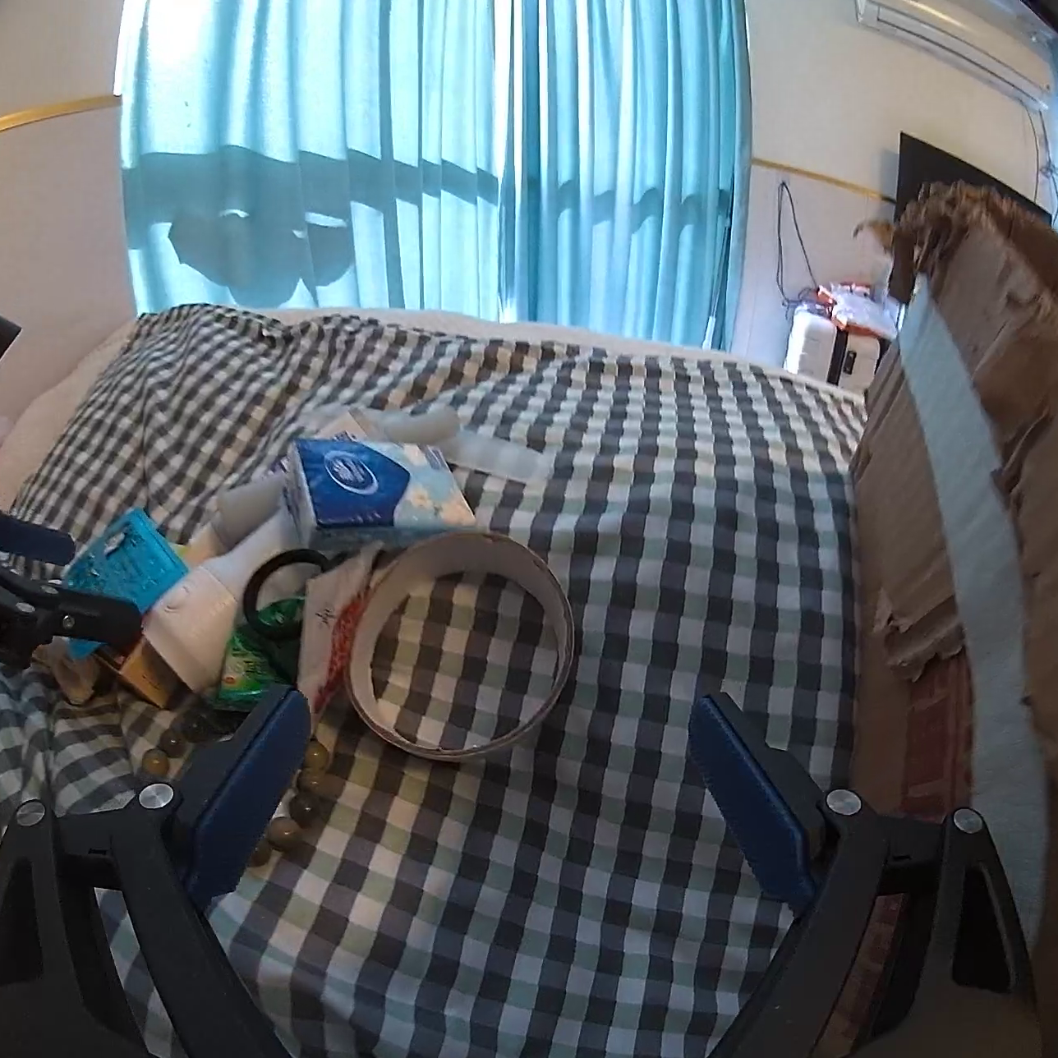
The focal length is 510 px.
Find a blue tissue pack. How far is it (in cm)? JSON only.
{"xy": [348, 494], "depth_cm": 18.9}
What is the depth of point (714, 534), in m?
0.192
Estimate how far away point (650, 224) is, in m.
1.613
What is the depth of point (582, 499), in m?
0.217
